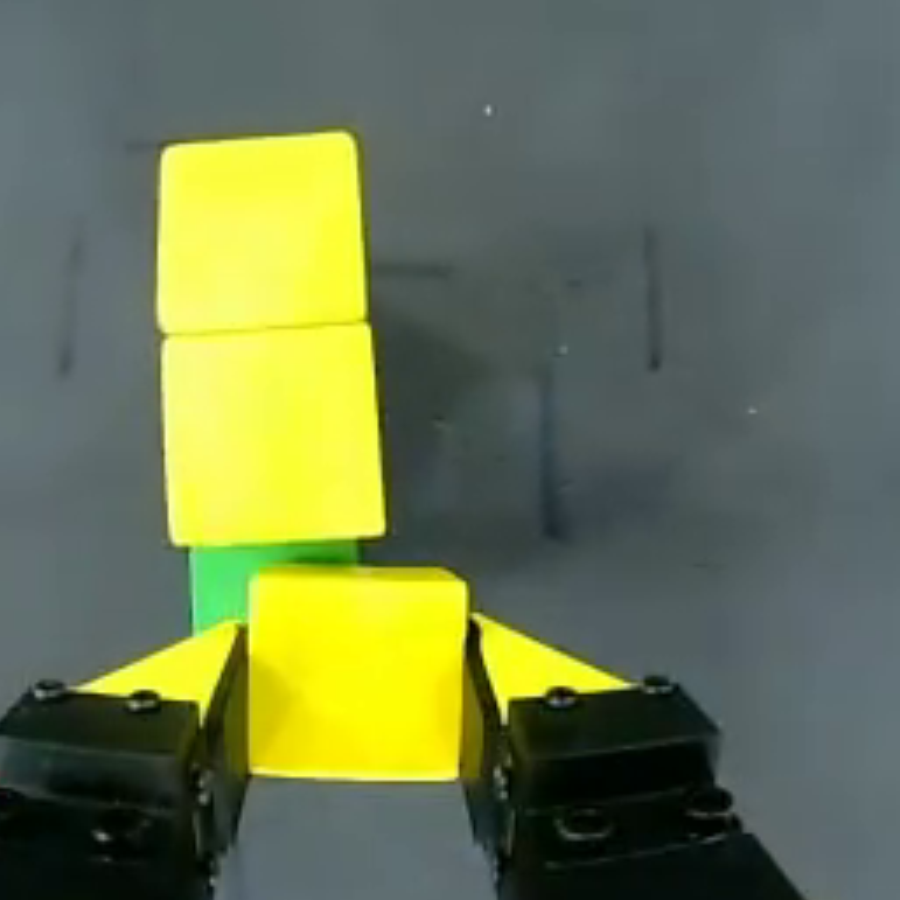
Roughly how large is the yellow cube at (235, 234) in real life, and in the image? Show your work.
Actual span ≈ 3.0 cm
Endpoints: (160, 240), (363, 226)
Span in pixels = sqrt((363 - 160)^2 + (240 - 226)^2) = 203 px
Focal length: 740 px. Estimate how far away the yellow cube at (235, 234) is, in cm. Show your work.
Distance from the camera = focal length * actual span / span in pixels = 740 * 3.0 / 203 = 10.9 cm
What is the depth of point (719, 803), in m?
0.067
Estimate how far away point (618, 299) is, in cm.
19.6
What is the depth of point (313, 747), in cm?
10.3
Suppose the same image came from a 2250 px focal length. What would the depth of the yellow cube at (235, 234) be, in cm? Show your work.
Distance from the camera = focal length * actual span / span in pixels = 2250 * 3.0 / 203 = 33.3 cm
